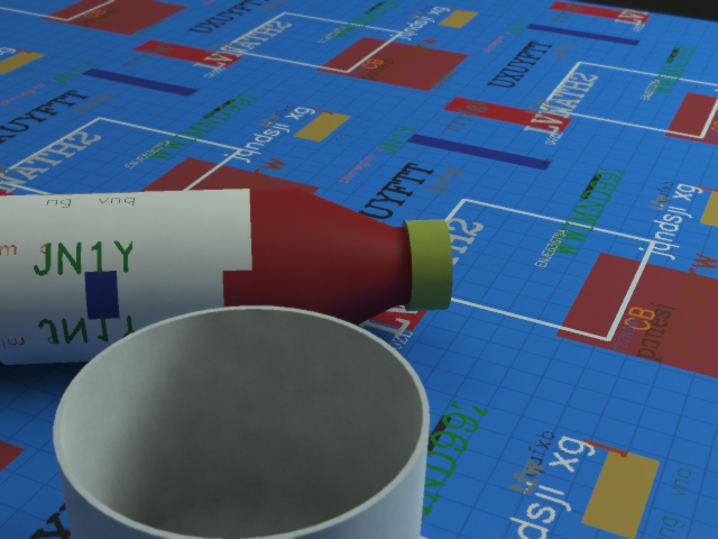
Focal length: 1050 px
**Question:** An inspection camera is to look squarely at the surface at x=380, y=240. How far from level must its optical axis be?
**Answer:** 55°

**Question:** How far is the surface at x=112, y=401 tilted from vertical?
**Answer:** 1°

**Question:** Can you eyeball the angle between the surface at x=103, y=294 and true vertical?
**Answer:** 19°

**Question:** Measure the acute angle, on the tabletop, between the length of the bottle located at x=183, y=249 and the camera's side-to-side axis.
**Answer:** 6°

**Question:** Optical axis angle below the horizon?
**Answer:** 31°

